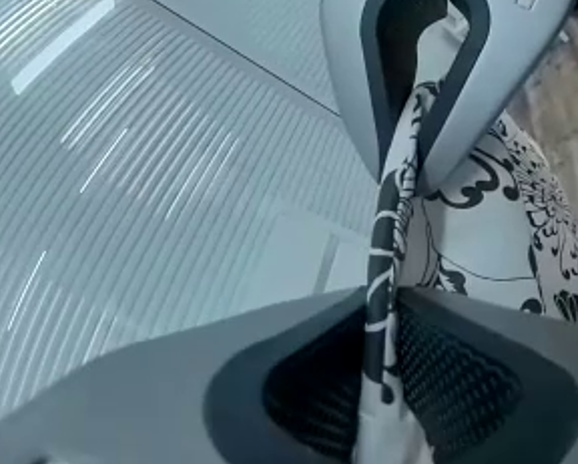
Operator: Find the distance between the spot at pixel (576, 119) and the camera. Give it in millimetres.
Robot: ~752 mm
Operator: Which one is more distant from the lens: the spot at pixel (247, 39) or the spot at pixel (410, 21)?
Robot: The spot at pixel (247, 39)
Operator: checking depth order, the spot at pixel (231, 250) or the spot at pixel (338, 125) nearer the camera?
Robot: The spot at pixel (231, 250)
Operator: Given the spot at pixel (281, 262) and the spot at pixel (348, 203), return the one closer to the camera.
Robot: The spot at pixel (281, 262)
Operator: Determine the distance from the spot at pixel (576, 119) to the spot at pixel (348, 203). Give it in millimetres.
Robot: ~973 mm
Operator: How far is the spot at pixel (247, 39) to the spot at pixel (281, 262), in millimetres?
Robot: ~598 mm
